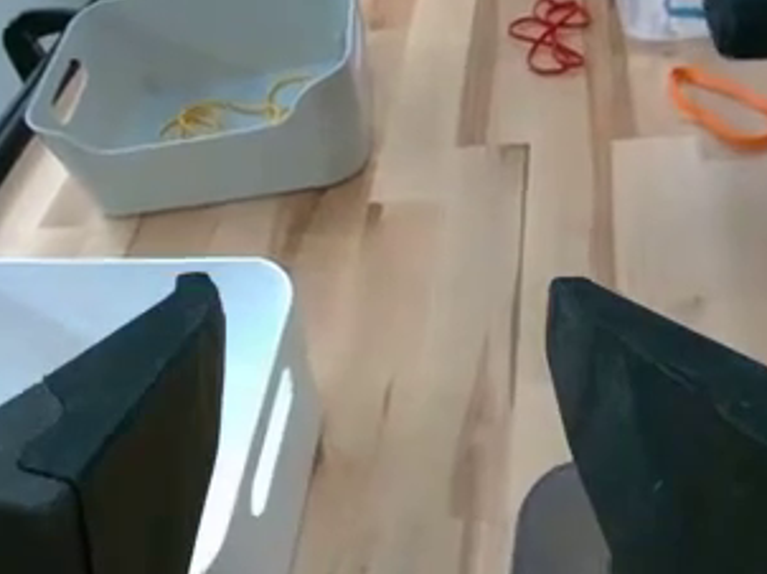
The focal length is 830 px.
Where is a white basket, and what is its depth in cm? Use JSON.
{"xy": [201, 41], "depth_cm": 57.3}
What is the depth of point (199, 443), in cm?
9.0
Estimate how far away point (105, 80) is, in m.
0.564
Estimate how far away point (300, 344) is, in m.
0.338
